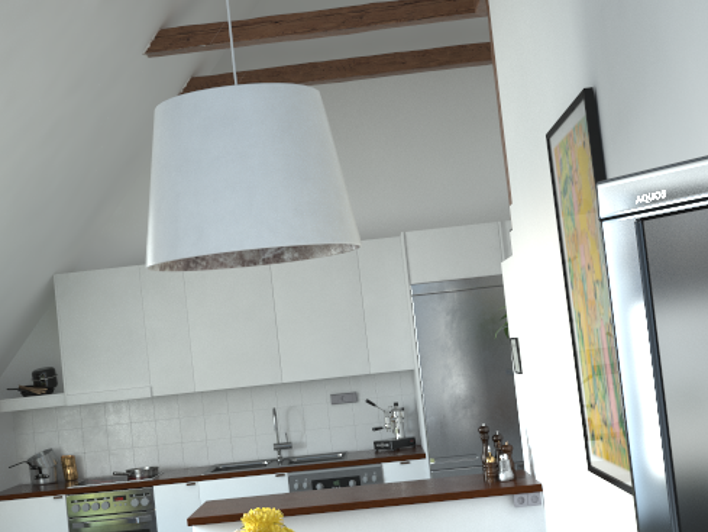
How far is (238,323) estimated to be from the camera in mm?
8721

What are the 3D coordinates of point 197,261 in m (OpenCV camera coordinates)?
(-0.54, -0.01, 4.38)

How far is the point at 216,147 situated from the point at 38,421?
5.82 meters

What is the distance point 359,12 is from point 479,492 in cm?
299

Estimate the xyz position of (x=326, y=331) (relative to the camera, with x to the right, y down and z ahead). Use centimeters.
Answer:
(-19, 44, 871)

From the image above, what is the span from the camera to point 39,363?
918 cm

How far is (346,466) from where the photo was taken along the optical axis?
27.5ft

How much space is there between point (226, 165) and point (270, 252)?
0.68 meters

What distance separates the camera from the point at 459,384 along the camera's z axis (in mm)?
8367

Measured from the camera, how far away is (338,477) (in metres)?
8.36

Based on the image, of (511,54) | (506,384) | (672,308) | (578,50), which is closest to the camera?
(672,308)

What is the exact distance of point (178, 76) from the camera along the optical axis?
858 centimetres

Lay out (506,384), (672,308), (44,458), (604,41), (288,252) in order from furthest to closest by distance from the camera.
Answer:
(44,458) > (506,384) > (288,252) > (604,41) > (672,308)

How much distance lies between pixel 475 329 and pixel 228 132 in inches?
187

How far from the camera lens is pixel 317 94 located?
13.4 feet

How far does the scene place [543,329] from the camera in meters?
5.42

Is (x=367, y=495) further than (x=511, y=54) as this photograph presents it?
Yes

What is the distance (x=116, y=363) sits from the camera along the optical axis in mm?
8716

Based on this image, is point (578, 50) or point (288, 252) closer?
point (578, 50)

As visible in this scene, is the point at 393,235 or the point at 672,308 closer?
the point at 672,308

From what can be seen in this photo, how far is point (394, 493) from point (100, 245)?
12.6ft

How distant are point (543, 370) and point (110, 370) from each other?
402cm

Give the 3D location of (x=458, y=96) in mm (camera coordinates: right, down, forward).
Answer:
(743, -1214, 9274)
